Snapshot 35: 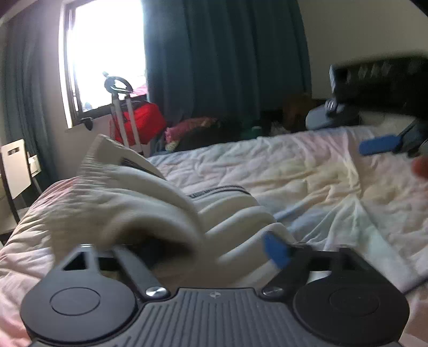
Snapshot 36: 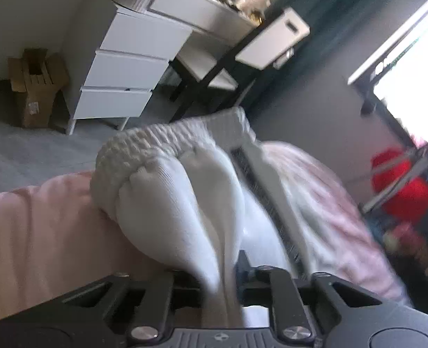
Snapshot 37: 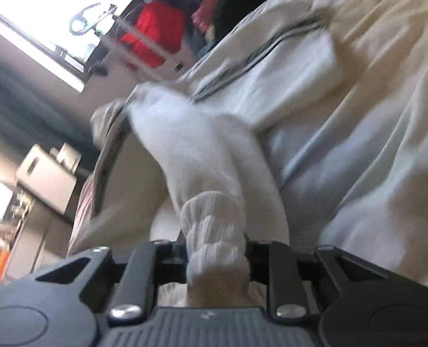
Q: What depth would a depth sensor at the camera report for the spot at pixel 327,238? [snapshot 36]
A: The range from the camera to the spot at pixel 327,238 is 0.46 m.
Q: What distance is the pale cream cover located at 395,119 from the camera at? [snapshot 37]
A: The distance between the lens and the pale cream cover located at 395,119 is 0.19 m.
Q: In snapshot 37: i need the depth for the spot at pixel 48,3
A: The camera is separated from the spot at pixel 48,3 by 1.55 m.
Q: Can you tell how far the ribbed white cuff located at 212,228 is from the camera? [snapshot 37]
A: The camera sees the ribbed white cuff located at 212,228 at a depth of 0.10 m.
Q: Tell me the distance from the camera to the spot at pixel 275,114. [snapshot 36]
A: The distance from the camera to the spot at pixel 275,114 is 2.07 m.
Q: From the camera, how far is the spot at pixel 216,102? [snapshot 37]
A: The z-distance from the camera to the spot at pixel 216,102 is 0.48 m.
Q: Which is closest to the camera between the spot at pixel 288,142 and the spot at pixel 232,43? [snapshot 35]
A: Comparing the spot at pixel 288,142 with the spot at pixel 232,43, the nearer to the camera is the spot at pixel 288,142.
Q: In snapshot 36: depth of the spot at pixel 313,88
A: The spot at pixel 313,88 sits 1.87 m from the camera.
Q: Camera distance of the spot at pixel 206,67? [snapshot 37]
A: In camera coordinates, the spot at pixel 206,67 has a depth of 0.55 m.
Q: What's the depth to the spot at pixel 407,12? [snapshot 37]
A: The image puts the spot at pixel 407,12 at a depth of 0.23 m.
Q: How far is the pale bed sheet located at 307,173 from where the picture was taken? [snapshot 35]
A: Along the camera's viewing axis, the pale bed sheet located at 307,173 is 0.41 m out.
